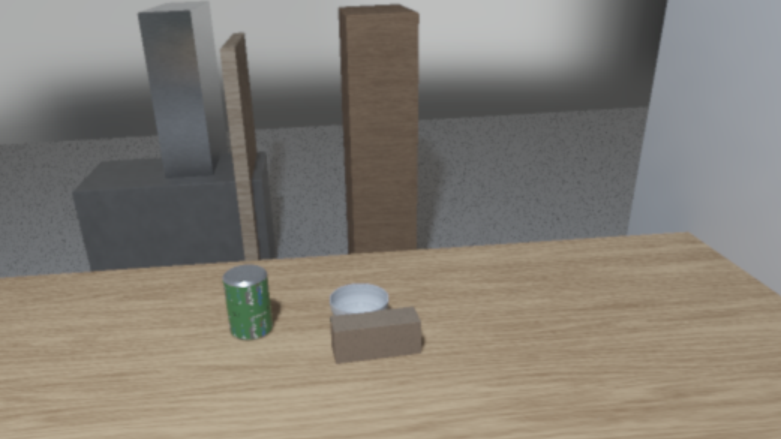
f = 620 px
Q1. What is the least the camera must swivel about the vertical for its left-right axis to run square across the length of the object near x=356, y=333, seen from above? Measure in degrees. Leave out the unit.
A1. 77

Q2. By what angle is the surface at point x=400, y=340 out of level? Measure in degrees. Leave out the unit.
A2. 90

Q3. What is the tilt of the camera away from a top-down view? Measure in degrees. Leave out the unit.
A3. 68

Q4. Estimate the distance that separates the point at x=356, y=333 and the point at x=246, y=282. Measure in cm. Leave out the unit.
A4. 19.5

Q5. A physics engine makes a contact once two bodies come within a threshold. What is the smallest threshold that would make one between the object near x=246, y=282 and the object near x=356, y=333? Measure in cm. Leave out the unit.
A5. 11.5

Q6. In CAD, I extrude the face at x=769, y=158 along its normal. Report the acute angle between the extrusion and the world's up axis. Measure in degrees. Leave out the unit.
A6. 90

